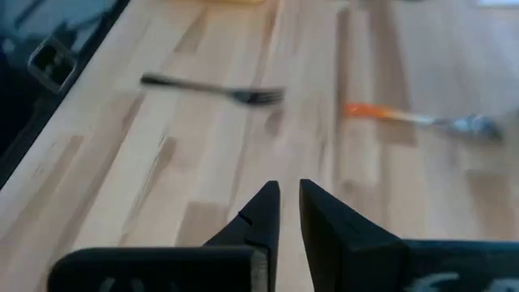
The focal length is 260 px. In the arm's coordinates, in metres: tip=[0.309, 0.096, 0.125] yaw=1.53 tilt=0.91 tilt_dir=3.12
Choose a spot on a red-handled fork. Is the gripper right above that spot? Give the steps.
Red-handled fork: at (413, 118)
Where the gripper would land: (279, 252)
Gap right in the picture: about 0.153 m
Gap up in the picture: about 0.141 m
Picture right, in the arm's axes = (cos(yaw), sin(yaw)) = (cos(1.53), sin(1.53)) = (0.041, 0.999)
Picture up, in the arm's axes = (-sin(yaw), cos(yaw)) = (-0.999, 0.041)
Move = gap right * picture right + gap up * picture up = 0.153 * (0.041, 0.999) + 0.141 * (-0.999, 0.041) = (-0.135, 0.159) m
Target = tip + move = (0.309, 0.096) + (-0.135, 0.159) = (0.174, 0.255) m
Distance to move = sqrt((-0.135)^2 + 0.159^2) = 0.209 m
Lined up (within 0.02 m)? 0.209 >= 0.02, so no
